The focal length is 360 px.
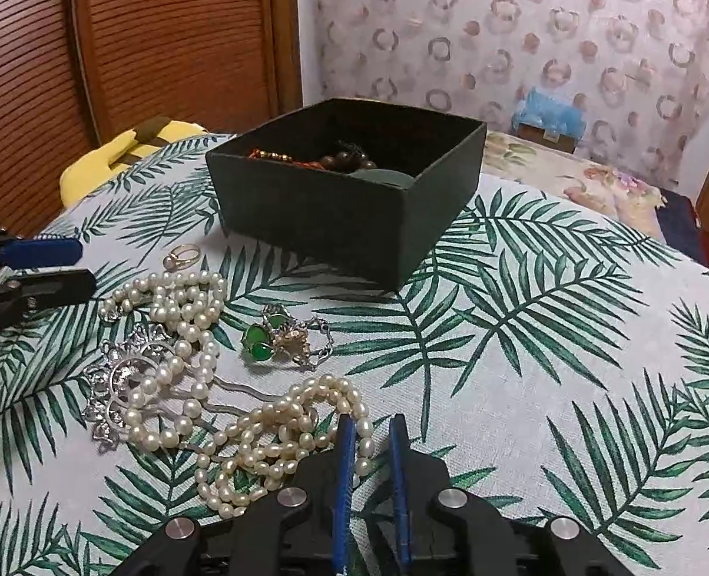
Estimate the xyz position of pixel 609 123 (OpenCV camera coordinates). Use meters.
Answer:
(1.307, -0.935, 1.428)

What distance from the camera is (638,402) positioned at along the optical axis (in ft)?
0.399

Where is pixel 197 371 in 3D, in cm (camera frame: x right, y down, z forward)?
(-6.9, 3.5, 14.6)

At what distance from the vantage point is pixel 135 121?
30.25 inches

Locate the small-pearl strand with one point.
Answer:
[281, 442]

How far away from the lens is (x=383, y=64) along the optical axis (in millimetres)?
1852

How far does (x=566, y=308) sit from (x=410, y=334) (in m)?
0.087

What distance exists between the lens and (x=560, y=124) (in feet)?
4.971

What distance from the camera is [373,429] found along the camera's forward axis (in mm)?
125

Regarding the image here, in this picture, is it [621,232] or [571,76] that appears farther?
[571,76]

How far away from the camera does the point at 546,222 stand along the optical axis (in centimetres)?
22.5

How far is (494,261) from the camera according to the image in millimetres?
193

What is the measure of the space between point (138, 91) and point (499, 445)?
1064 millimetres

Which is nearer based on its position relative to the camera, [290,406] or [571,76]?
[290,406]

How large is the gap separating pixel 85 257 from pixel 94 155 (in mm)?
469

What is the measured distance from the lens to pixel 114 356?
0.514 ft

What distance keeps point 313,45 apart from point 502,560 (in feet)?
8.120
